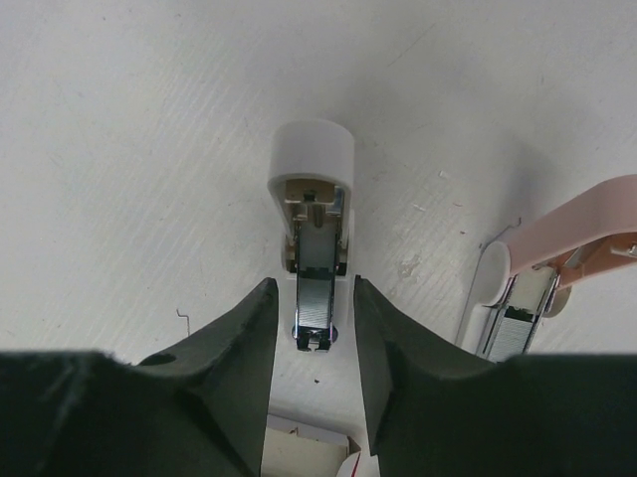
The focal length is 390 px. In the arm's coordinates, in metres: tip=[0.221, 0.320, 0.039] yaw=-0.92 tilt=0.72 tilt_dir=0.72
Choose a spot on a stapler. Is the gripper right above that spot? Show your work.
Stapler: at (311, 159)
Going straight down, the gripper lands at: (316, 284)
Gap right in the picture ≈ 0.002 m
Gap up in the picture ≈ 0.045 m
Picture right, in the arm's axes = (cos(yaw), sin(yaw)) = (cos(-0.92), sin(-0.92)) = (0.606, -0.796)
Picture up, in the arm's axes = (-sin(yaw), cos(yaw)) = (0.796, 0.606)
Move = gap right * picture right + gap up * picture up = 0.002 * (0.606, -0.796) + 0.045 * (0.796, 0.606) = (0.037, 0.026) m
Target = tip + move = (0.221, 0.320) + (0.037, 0.026) = (0.258, 0.346) m
Distance to move = sqrt(0.037^2 + 0.026^2) = 0.045 m
Lined up (within 0.02 m)? 0.045 >= 0.02, so no
